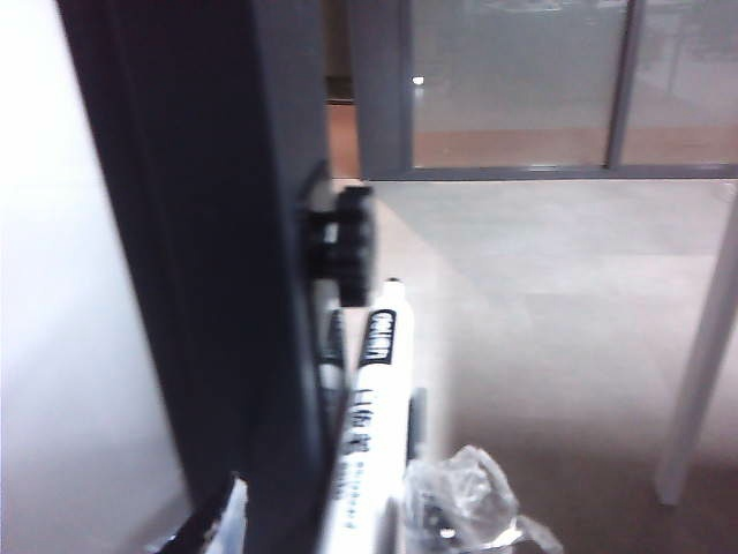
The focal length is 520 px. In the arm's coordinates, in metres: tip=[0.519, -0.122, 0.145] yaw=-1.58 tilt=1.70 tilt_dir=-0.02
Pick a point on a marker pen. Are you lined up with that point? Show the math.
Marker pen: at (371, 405)
Where the gripper would land if lowered straight down: (326, 479)
Gap right in the image ≈ 0.008 m
Gap up in the image ≈ 0.022 m
Image right, in the arm's axes = (cos(yaw), sin(yaw)) = (cos(-1.58), sin(-1.58)) = (-0.009, -1.000)
Image up, in the arm's axes = (-sin(yaw), cos(yaw)) = (1.000, -0.009)
Move = gap right × image right + gap up × image up = 0.008 × (-0.009, -1.000) + 0.022 × (1.000, -0.009) = (0.022, -0.008) m
Target = tip + move = (0.519, -0.122) + (0.022, -0.008) = (0.541, -0.130) m
Distance to move = √(0.022² + (-0.008)²) = 0.023 m
Lined up (within 0.02 m)? 0.023 ≥ 0.02, so no
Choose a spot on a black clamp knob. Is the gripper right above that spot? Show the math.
Black clamp knob: at (339, 244)
Where the gripper would land if lowered straight down: (326, 479)
Gap right in the image ≈ 0.005 m
Gap up in the image ≈ 0.009 m
Image right, in the arm's axes = (cos(yaw), sin(yaw)) = (cos(-1.58), sin(-1.58)) = (-0.009, -1.000)
Image up, in the arm's axes = (-sin(yaw), cos(yaw)) = (1.000, -0.009)
Move = gap right × image right + gap up × image up = 0.005 × (-0.009, -1.000) + 0.009 × (1.000, -0.009) = (0.009, -0.005) m
Target = tip + move = (0.519, -0.122) + (0.009, -0.005) = (0.528, -0.127) m
Distance to move = √(0.009² + (-0.005)²) = 0.010 m
Lined up (within 0.02 m)? 0.010 < 0.02, so yes
